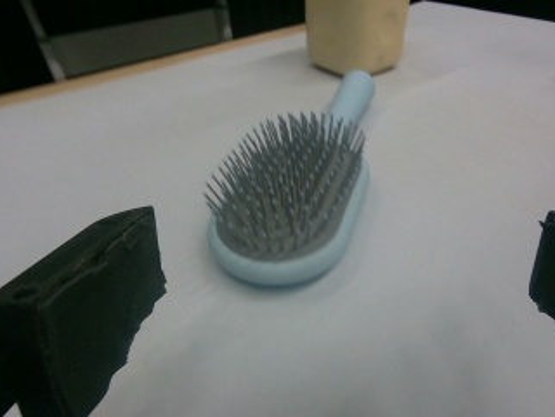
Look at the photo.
Find the depth of the spot at (103, 46). Round it.
Answer:
1.64 meters
Say the depth of the spot at (437, 322). Round it.
Answer:
0.15 meters
If I drew a straight line from the spot at (103, 46) to the spot at (63, 308), how long would it be? Round it.
Answer:
1.86 meters
For this photo, is the spot at (536, 79) or the spot at (63, 308) closer to the camera?
Answer:
the spot at (63, 308)
Can you tell if the spot at (203, 28) is more than 1 meter away from the camera? True or false?
Answer:
true
How far away does the spot at (181, 365) sit from the point where this was shot? Round it.
Answer:
0.15 meters
Depth of the spot at (132, 282) from the viewer? Round it.
Answer:
0.08 meters
